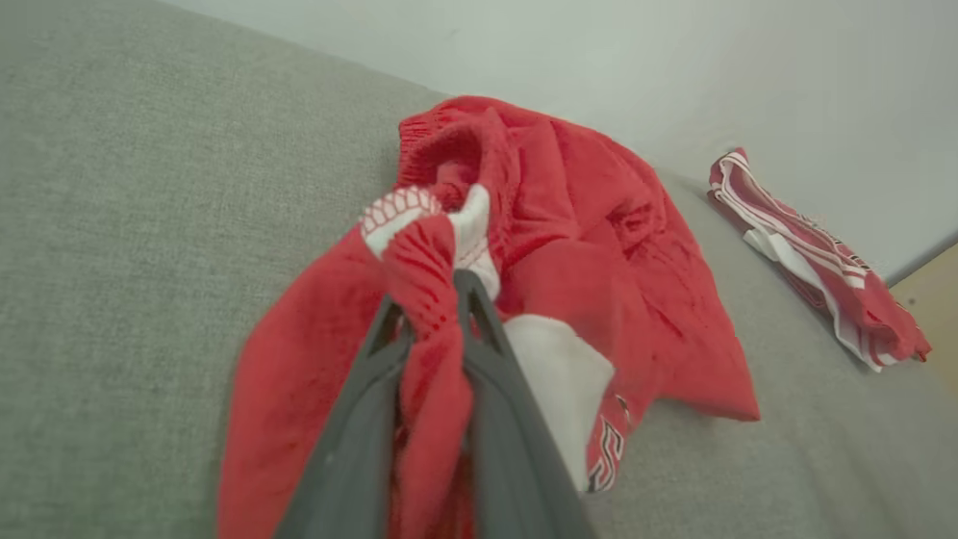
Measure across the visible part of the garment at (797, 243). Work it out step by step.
Real size ≈ 20.6 cm
Edges: (719, 159), (905, 358)
Apparent size = sqrt((905 - 719)^2 + (358 - 159)^2) = 272 px
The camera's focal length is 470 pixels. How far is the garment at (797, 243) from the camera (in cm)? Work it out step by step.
Depth = focal length * real size / apparent size = 470 * 20.6 / 272 = 35.6 cm
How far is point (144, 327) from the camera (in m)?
0.124
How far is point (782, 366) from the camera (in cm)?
26.0
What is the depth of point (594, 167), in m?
0.190
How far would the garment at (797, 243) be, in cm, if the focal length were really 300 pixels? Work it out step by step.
Depth = focal length * real size / apparent size = 300 * 20.6 / 272 = 22.7 cm
